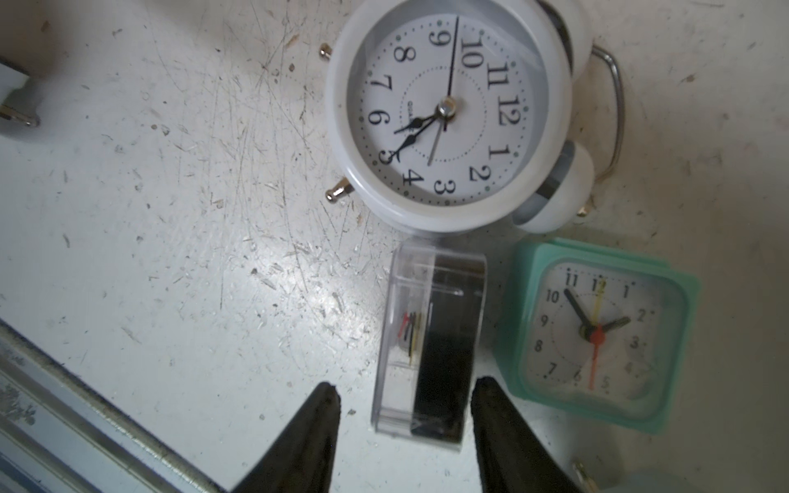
A caption banner slides in from one edge of the photo. From which edge, top or bottom, must it come to cover the round white twin-bell clock at (448, 111) before the teal square clock at (597, 337)?
(a) top
(b) bottom
Answer: a
With 12 o'clock as straight ahead, which is closer to the direction of the teal square clock at (597, 337) for a viewer at the camera looking where it looks: 9 o'clock or 3 o'clock?
(a) 3 o'clock
(b) 9 o'clock
Answer: a
True or false: from the camera, it is false that the round white twin-bell clock at (448, 111) is left of the teal square clock at (597, 337)?
(a) true
(b) false
Answer: b
